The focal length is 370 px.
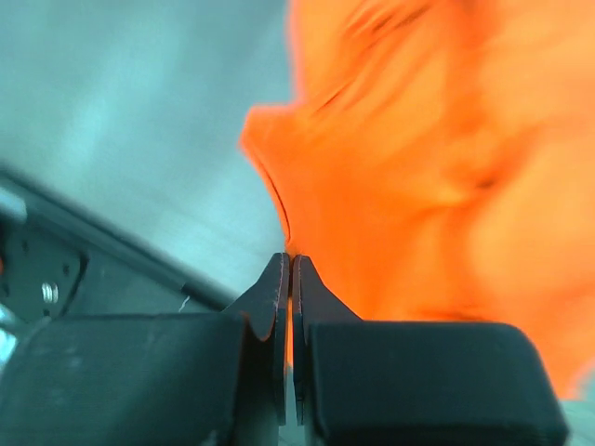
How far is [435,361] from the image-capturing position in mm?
32

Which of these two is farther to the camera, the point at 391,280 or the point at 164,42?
the point at 164,42

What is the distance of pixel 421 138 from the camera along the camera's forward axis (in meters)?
0.235

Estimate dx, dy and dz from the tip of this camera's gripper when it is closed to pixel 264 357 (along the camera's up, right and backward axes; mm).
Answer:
(0, -2, 102)

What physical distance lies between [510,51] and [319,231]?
16.4 centimetres

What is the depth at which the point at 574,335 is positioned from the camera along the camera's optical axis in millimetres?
227

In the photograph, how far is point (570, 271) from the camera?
8.81 inches

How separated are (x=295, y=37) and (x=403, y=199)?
0.449 ft

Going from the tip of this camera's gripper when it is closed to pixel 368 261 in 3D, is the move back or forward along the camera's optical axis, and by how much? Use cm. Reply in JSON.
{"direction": "forward", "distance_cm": 8.7}

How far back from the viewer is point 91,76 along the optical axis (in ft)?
0.916

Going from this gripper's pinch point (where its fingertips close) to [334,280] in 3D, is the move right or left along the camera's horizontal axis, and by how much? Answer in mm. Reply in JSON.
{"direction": "right", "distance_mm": 26}

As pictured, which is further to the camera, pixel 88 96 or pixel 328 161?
pixel 88 96

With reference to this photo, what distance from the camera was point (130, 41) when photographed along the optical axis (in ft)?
0.897

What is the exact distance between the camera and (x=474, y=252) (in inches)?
8.89

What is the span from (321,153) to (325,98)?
1.49 inches

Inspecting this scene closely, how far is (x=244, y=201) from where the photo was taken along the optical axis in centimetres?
26.6

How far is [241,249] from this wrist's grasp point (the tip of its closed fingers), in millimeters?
125

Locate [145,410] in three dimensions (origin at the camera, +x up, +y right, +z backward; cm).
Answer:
(-1.5, -1.3, -3.0)

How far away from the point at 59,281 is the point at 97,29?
19.7cm

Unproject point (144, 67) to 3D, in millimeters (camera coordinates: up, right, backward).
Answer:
(117, -117, -273)

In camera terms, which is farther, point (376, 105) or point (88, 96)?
point (88, 96)

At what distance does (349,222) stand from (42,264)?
24.2cm

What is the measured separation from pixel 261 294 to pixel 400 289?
15.7 cm

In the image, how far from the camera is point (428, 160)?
235 mm

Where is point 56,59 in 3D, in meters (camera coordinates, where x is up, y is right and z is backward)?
(0.128, -0.191, -0.283)
